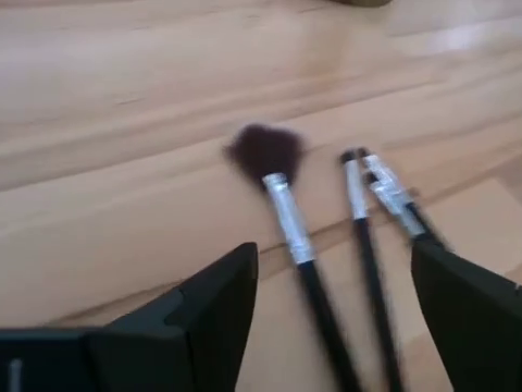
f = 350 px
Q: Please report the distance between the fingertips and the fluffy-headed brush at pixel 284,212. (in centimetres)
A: About 5.3 centimetres.
